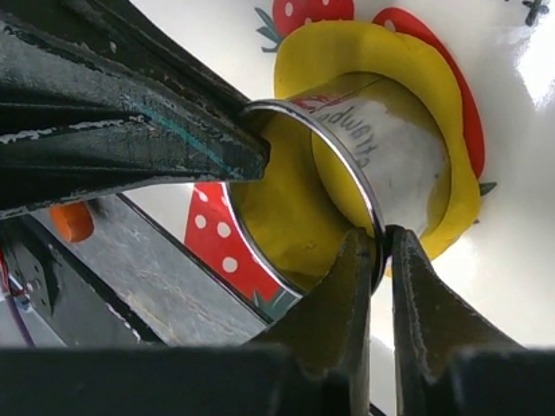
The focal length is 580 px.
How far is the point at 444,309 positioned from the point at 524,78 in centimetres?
7.1

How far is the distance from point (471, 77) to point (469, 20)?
1.4 cm

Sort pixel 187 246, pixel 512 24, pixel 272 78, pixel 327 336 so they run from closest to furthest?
pixel 327 336, pixel 512 24, pixel 272 78, pixel 187 246

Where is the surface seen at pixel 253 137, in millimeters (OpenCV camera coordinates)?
(-6, -19, 157)

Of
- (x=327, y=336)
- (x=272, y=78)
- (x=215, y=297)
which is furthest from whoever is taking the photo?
(x=215, y=297)

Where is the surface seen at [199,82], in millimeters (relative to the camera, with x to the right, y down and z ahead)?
(-19, -32, 151)

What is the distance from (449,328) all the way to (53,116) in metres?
0.105

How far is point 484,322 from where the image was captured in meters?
0.083

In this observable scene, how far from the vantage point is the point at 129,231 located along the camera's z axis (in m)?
0.349

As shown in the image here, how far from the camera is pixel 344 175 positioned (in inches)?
7.20

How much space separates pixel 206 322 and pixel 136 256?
6.2cm

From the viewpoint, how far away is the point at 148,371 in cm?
3.6

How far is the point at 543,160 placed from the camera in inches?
5.33

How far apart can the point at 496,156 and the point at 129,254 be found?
0.264m

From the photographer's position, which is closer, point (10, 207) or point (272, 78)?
point (10, 207)

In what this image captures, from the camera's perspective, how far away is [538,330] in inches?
6.30

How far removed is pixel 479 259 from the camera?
165mm

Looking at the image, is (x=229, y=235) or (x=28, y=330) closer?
(x=229, y=235)

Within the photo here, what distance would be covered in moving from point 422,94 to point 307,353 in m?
0.097

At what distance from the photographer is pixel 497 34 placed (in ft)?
0.428

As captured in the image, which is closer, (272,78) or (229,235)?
(272,78)

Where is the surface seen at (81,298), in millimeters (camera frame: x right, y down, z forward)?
(-137, 64, 457)

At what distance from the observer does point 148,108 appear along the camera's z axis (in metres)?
0.145
